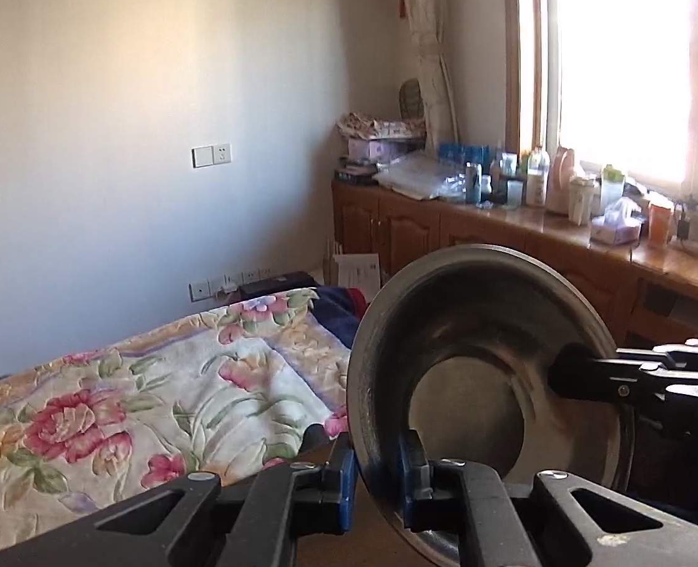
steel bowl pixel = (477, 378)
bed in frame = yes
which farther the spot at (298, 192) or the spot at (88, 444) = spot at (298, 192)
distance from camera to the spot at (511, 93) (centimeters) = 163.8
